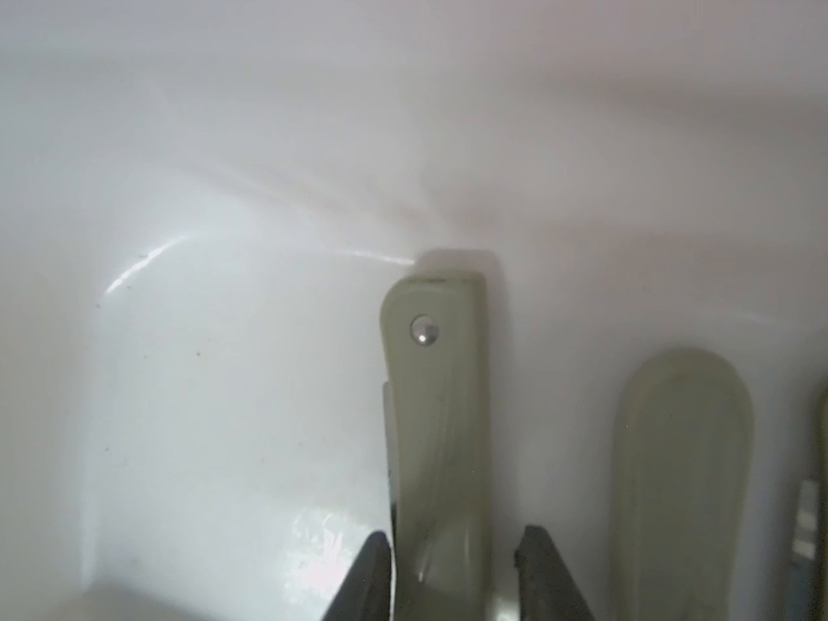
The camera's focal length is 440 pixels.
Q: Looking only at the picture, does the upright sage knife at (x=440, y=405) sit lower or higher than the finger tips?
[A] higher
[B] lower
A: [A]
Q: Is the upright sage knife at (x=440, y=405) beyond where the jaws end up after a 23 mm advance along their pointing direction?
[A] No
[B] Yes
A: [A]
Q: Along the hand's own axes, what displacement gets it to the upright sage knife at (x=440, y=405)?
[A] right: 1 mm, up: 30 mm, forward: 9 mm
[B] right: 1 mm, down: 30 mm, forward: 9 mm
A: [A]
